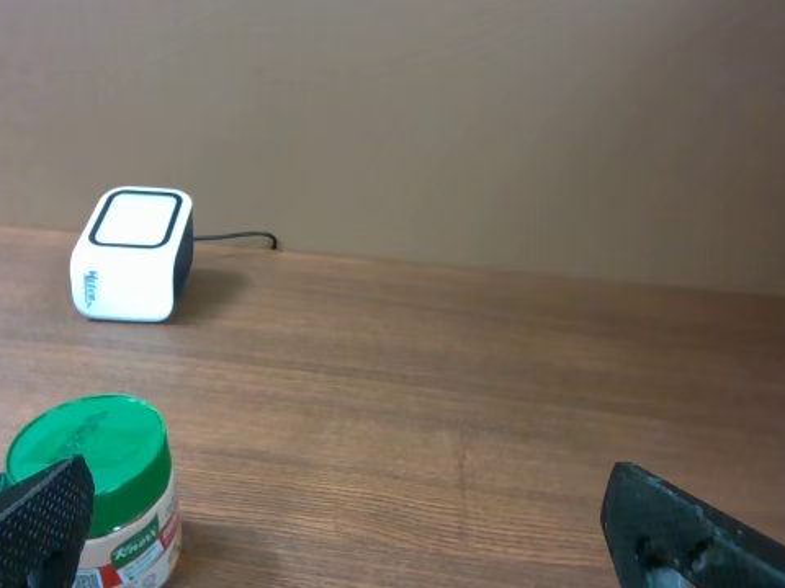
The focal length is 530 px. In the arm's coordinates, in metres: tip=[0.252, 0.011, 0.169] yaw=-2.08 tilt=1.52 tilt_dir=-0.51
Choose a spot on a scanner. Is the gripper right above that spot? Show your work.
Scanner: at (133, 257)
Where the gripper would land: below the picture
Error right in the picture ≈ -0.180 m
Error up in the picture ≈ 0.349 m
Picture right, in the arm's axes = (cos(yaw), sin(yaw)) = (cos(-2.08), sin(-2.08)) = (-0.487, -0.873)
Picture up, in the arm's axes = (-sin(yaw), cos(yaw)) = (0.873, -0.487)
Move = error right * picture right + error up * picture up = -0.180 * (-0.487, -0.873) + 0.349 * (0.873, -0.487) = (0.392, -0.013) m
New position = tip + move = (0.252, 0.011) + (0.392, -0.013) = (0.644, -0.002) m
Distance to move = sqrt(0.392^2 + (-0.013)^2) = 0.392 m
Lined up (within 0.02 m)? 0.392 >= 0.02, so no
